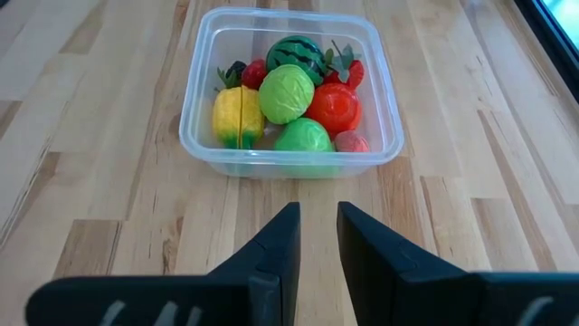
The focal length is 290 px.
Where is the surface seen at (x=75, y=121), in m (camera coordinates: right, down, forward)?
(-0.215, -0.044, 0.290)

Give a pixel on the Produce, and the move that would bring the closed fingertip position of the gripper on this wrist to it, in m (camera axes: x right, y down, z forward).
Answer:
(287,93), offset (-0.014, -0.078, 0.134)

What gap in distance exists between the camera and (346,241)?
0.300ft

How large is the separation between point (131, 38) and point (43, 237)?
0.243m

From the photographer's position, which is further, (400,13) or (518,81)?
(400,13)

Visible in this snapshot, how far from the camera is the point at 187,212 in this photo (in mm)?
256

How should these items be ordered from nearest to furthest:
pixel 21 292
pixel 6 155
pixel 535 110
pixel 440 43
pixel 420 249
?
pixel 420 249
pixel 21 292
pixel 6 155
pixel 535 110
pixel 440 43

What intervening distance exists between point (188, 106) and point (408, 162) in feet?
0.719

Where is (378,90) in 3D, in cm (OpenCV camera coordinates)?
(7.8, -6.8, 26.5)

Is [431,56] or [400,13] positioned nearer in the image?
[431,56]

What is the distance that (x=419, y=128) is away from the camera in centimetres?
32.9

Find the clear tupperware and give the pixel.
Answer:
[245, 165]

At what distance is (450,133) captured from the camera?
1.082ft

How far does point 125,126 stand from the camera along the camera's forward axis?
11.51 inches

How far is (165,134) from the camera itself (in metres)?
0.292

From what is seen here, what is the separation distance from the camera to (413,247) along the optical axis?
0.230ft

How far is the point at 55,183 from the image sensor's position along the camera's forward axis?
257 mm

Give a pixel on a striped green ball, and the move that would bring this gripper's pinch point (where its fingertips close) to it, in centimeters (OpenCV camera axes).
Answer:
[294, 49], offset (-0.8, -12.7, 16.6)

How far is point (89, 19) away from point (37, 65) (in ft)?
0.289

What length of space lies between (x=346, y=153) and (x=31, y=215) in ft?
0.859
